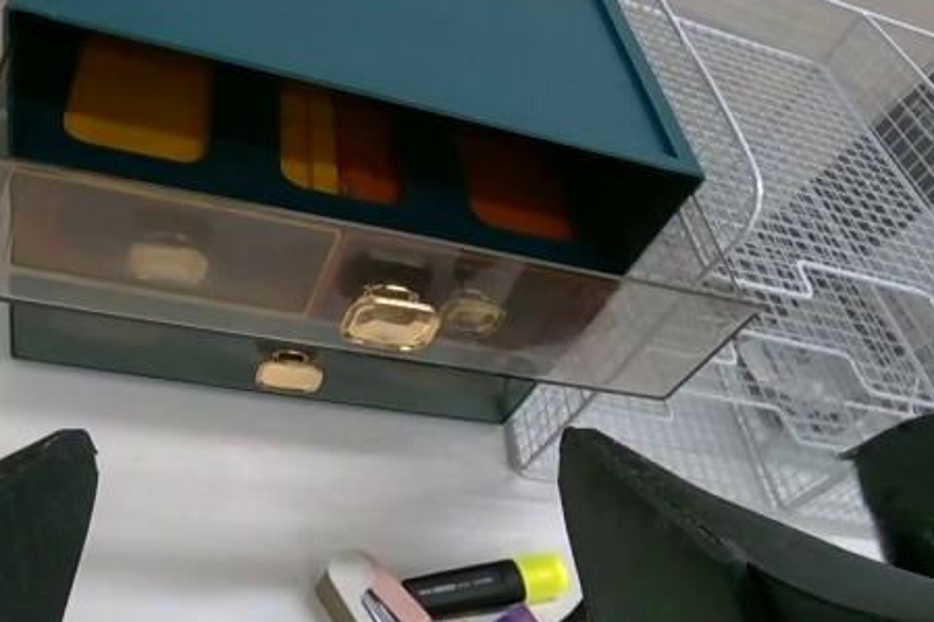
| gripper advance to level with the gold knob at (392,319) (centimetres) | 13.3 |
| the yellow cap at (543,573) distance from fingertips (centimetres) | 37.7 |
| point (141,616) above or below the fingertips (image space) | below |
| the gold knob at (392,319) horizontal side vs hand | right |
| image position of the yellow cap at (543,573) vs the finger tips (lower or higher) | lower |
